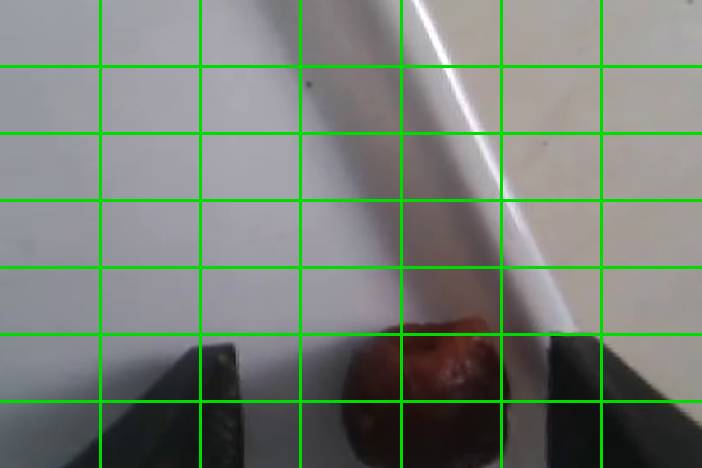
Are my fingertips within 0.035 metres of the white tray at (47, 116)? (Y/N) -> N
